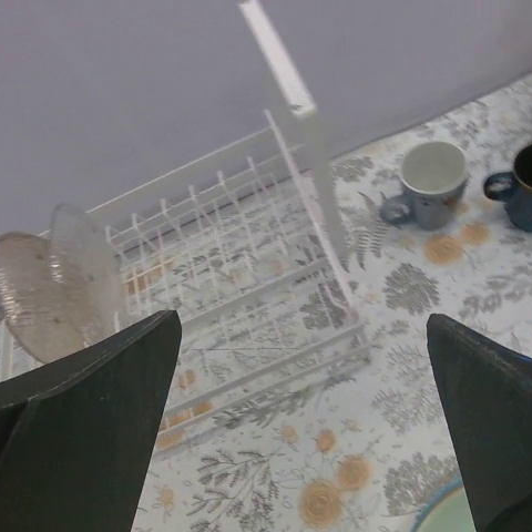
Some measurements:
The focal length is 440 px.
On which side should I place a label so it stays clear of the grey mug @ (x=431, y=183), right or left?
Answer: Left
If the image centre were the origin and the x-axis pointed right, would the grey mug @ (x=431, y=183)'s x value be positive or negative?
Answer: Positive
